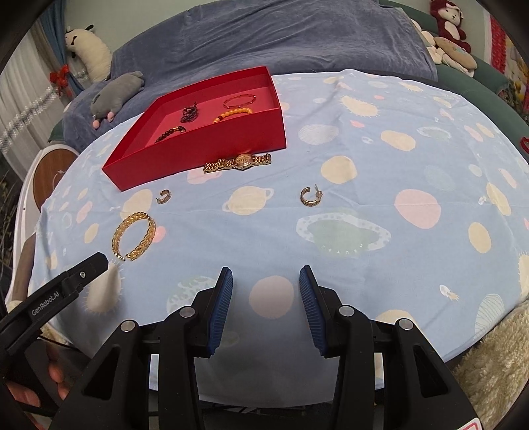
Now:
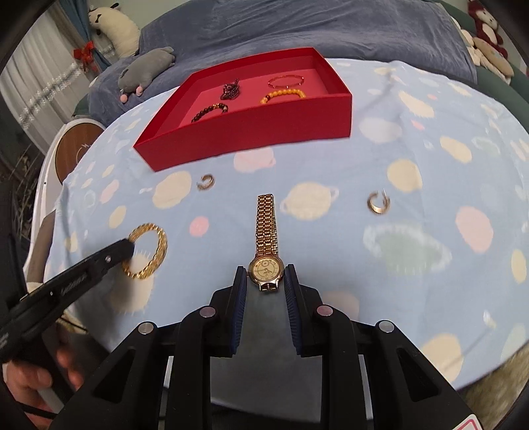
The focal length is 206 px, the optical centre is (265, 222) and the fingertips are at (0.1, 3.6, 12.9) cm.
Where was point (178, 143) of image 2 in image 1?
[140, 164]
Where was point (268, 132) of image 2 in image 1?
[217, 148]
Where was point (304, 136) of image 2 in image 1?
[247, 148]
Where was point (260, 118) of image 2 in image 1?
[210, 136]
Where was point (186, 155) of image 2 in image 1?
[148, 174]
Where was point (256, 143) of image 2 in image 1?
[207, 158]
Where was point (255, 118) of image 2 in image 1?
[206, 136]
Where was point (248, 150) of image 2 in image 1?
[201, 165]
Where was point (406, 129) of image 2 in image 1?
[343, 129]
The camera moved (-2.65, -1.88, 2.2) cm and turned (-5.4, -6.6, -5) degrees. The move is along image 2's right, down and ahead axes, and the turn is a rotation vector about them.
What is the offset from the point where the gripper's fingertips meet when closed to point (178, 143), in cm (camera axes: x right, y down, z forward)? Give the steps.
Same point in image 1: (140, 164)
Lens distortion: too large to triangulate
Depth ≈ 19.5 cm
Right of the camera ≈ -9.4 cm
Down from the camera ≈ -8.5 cm
From the fingertips = (right, down, depth) − fingertips = (-9.4, -8.5, 19.5) − (0.1, 3.6, 12.9) = (-9.5, -12.1, 6.6) cm
If I closed now, would that point be between the fingertips? no
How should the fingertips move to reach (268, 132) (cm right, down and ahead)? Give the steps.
Same point in image 1: (217, 148)
Lens distortion: too large to triangulate
Depth ≈ 18.3 cm
Right of the camera ≈ 0.3 cm
Down from the camera ≈ -8.6 cm
From the fingertips = (right, down, depth) − fingertips = (0.3, -8.6, 18.3) − (0.1, 3.6, 12.9) = (0.2, -12.2, 5.4) cm
If I closed now, would that point be between the fingertips? no
